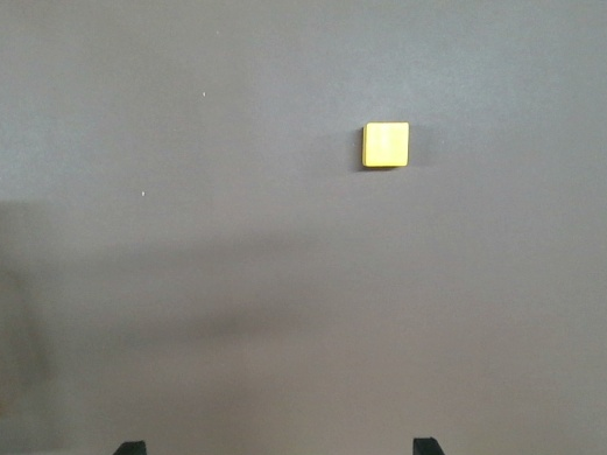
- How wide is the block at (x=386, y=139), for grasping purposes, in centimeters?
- 5.3 centimeters.
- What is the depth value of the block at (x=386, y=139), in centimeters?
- 53.9 centimeters.
